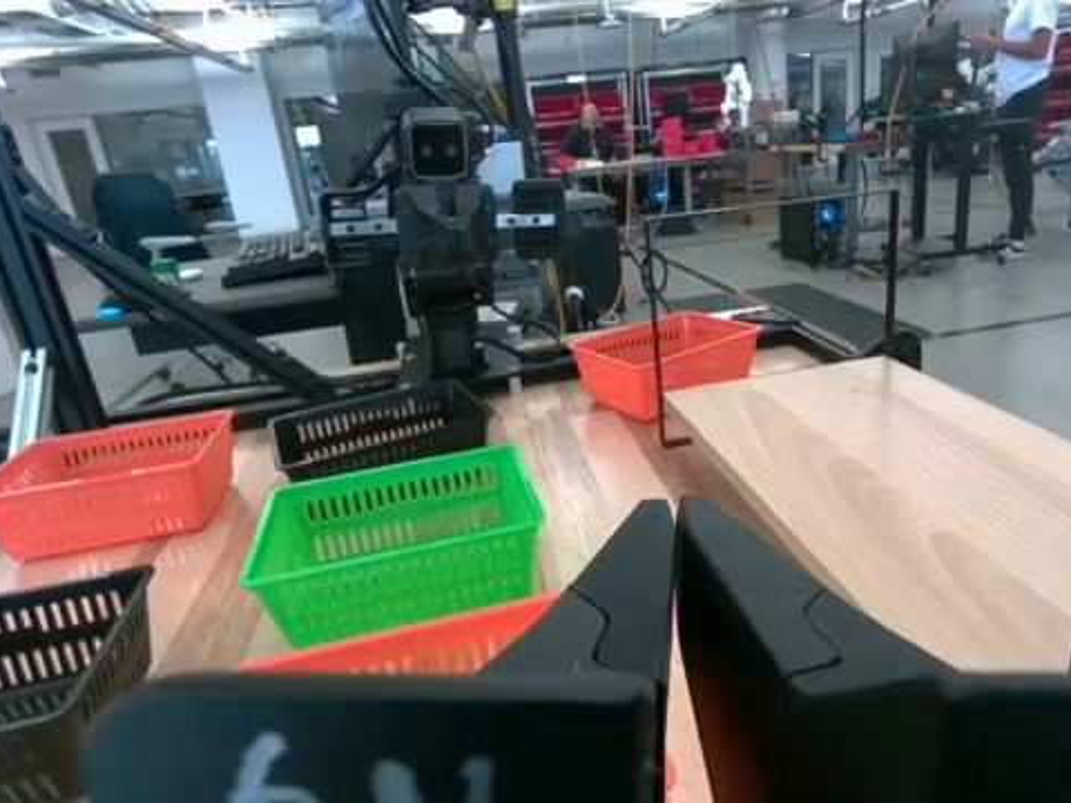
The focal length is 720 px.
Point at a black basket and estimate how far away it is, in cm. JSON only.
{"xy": [311, 449], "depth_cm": 60.4}
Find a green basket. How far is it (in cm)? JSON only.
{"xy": [454, 511], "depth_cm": 49.8}
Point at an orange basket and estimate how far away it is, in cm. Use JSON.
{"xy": [623, 375], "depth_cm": 64.5}
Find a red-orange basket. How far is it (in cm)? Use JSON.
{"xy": [112, 487], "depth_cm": 53.1}
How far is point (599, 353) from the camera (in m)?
0.724
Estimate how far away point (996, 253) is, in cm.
439.9
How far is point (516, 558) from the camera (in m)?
0.409
